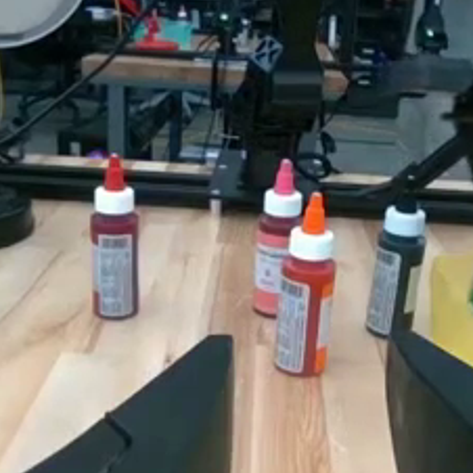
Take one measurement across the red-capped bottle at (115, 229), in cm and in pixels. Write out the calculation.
True size ~ 12.0 cm
Edges: (115, 155), (115, 319)
Apparent size = 319 - 155 = 164 px
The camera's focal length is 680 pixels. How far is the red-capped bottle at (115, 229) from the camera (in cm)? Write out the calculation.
Depth = focal length * true size / apparent size = 680 * 12.0 / 164 = 49.8 cm
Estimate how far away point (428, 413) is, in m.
0.086
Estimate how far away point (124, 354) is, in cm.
46.0
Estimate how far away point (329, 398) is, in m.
0.426
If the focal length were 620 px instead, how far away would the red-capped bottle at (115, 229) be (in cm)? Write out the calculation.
Depth = focal length * true size / apparent size = 620 * 12.0 / 164 = 45.4 cm
